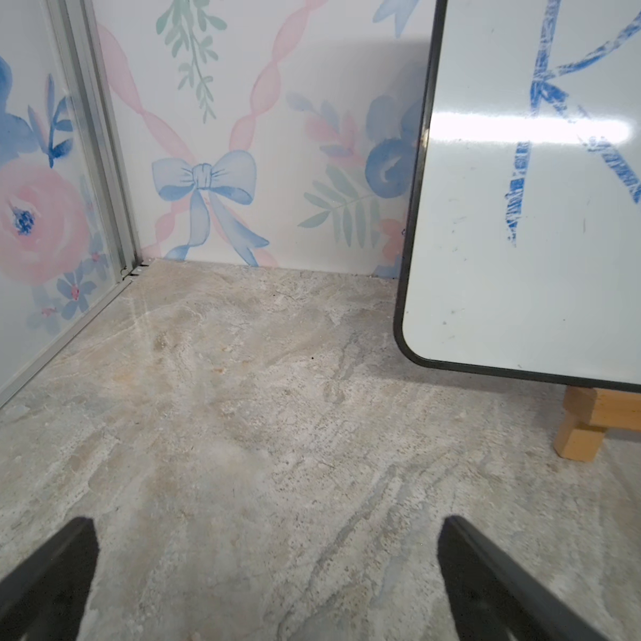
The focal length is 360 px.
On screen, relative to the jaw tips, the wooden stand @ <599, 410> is higher.
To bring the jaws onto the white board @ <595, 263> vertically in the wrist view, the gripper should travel 24 millimetres up.
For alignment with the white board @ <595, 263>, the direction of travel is right.
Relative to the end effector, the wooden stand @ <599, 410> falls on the right.
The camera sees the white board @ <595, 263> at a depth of 212 millimetres.
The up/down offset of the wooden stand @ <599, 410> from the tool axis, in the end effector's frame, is 44 millimetres down.
